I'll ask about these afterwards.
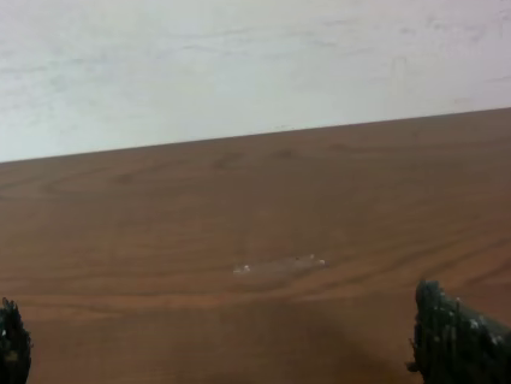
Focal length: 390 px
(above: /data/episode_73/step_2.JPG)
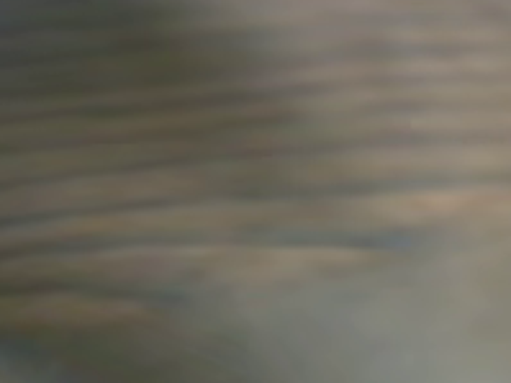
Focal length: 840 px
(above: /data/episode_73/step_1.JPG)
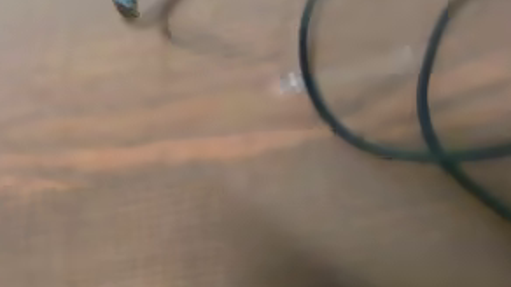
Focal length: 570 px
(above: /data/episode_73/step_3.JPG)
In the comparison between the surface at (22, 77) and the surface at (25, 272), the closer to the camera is the surface at (25, 272).
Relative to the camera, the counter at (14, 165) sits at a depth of 30.5 centimetres.
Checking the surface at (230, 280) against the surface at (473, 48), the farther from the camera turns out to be the surface at (473, 48).
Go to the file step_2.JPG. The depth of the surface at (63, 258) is 37.8 centimetres.
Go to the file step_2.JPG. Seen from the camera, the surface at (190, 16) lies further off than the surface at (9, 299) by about 19.0 centimetres.
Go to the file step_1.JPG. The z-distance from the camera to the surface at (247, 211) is 28.3 centimetres.
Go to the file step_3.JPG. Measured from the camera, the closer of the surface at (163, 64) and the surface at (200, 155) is the surface at (200, 155).
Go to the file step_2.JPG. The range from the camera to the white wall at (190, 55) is 54.5 centimetres.
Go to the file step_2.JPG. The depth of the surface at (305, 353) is 27.8 centimetres.
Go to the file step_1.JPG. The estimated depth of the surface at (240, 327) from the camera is 27.3 centimetres.
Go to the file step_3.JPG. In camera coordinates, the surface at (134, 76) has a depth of 33.2 centimetres.
